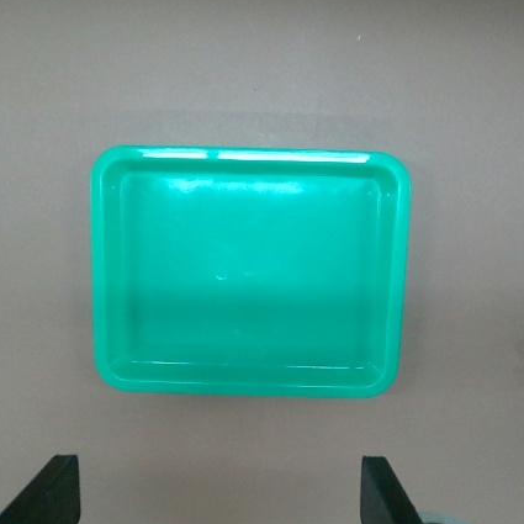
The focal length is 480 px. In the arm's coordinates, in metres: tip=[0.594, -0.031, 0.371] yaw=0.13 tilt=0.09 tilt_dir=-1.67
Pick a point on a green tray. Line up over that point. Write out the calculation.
Green tray: pixel (249, 264)
Spot straight below the gripper: (249, 283)
Error right in the picture ≈ 0.001 m
Error up in the picture ≈ 0.021 m
Picture right, in the arm's axes = (cos(yaw), sin(yaw)) = (cos(0.13), sin(0.13)) = (0.992, 0.130)
Picture up, in the arm's axes = (-sin(yaw), cos(yaw)) = (-0.130, 0.992)
Move = error right * picture right + error up * picture up = 0.001 * (0.992, 0.130) + 0.021 * (-0.130, 0.992) = (-0.002, 0.021) m
Target = tip + move = (0.594, -0.031) + (-0.002, 0.021) = (0.592, -0.010) m
Distance to move = sqrt((-0.002)^2 + 0.021^2) = 0.021 m
Lined up before the move (within 0.02 m)? 0.021 >= 0.02, so no
